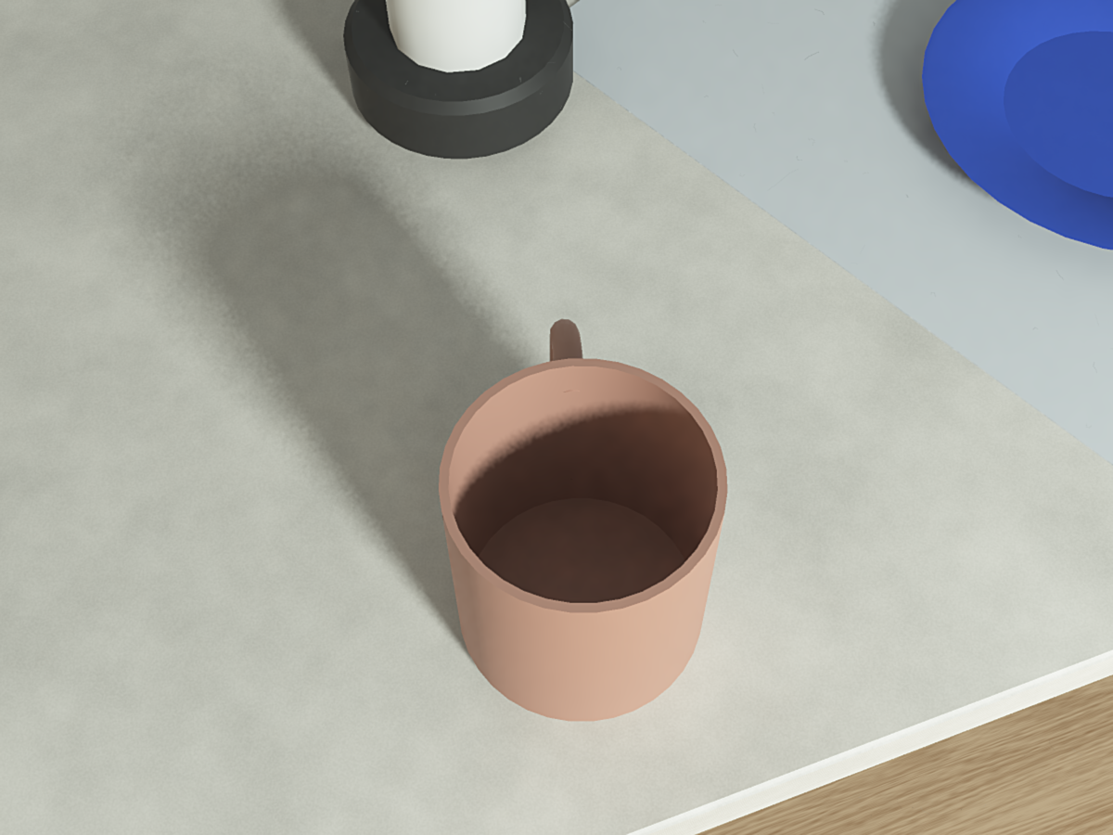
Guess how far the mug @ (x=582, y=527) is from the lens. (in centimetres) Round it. Depth: 53 cm.
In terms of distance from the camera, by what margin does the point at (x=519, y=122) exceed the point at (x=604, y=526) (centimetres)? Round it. I'd say 8 cm.
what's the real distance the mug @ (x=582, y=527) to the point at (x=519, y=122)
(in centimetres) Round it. Straight line: 19 cm.
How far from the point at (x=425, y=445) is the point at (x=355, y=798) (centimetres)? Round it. Roughly 14 cm.
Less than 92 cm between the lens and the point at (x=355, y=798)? yes
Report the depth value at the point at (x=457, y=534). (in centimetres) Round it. It's about 43 cm away.
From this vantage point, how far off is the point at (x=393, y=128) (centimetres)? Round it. I'd say 62 cm.
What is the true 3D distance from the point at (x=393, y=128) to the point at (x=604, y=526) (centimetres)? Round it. About 20 cm.
